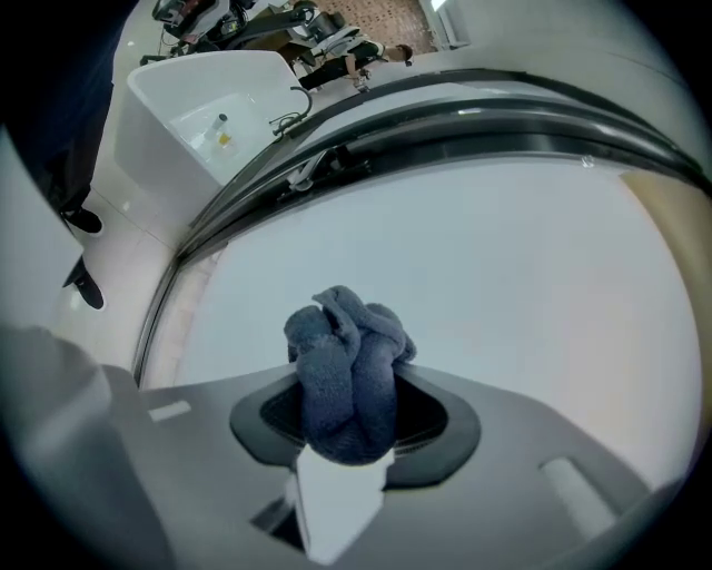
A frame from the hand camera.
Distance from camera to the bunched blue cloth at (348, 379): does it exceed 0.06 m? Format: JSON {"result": true}
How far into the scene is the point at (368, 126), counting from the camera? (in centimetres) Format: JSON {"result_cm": 24.9}
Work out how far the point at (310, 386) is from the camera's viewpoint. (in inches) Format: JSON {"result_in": 2.7}
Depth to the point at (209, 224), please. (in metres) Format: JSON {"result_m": 0.480}
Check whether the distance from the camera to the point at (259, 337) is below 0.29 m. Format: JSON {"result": true}
